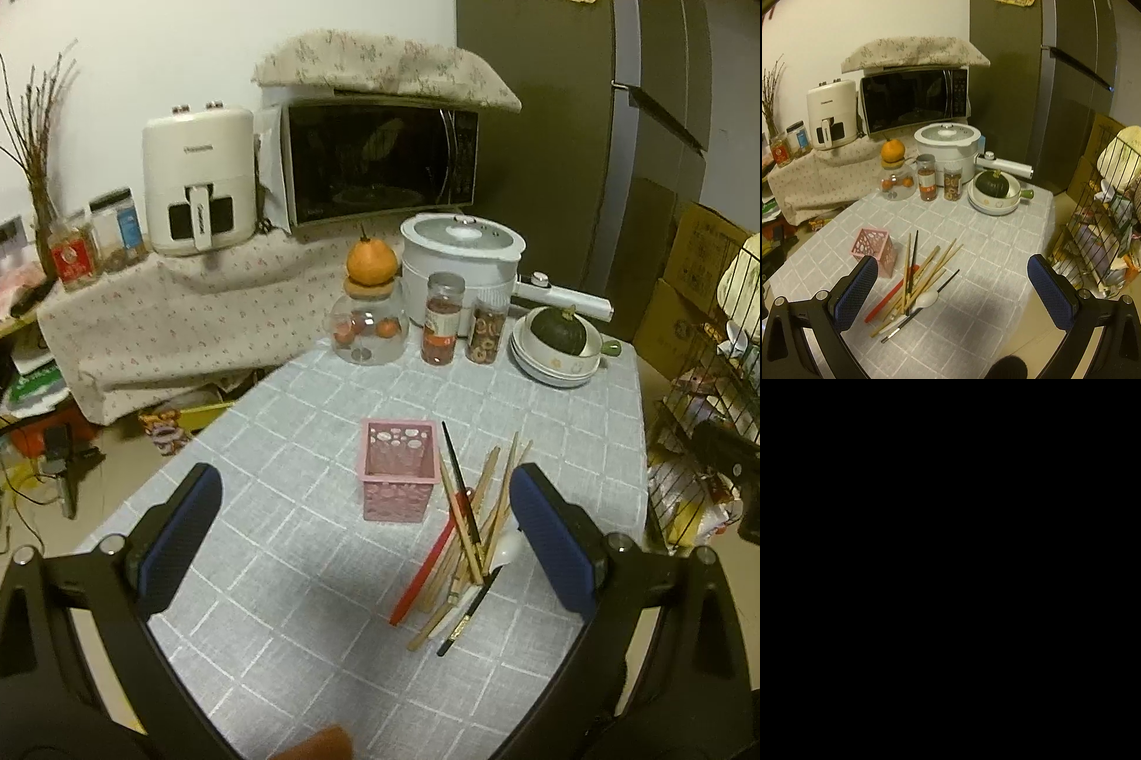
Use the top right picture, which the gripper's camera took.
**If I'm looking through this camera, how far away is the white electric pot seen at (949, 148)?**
About 55.2 cm.

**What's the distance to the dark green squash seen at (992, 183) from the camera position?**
About 50.9 cm.

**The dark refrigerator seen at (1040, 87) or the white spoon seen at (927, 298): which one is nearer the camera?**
The white spoon.

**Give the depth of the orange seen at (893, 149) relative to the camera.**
About 53.1 cm.

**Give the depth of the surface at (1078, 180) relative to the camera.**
About 94.0 cm.

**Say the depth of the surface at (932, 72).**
About 61.9 cm.

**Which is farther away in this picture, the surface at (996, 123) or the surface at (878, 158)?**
The surface at (996, 123).

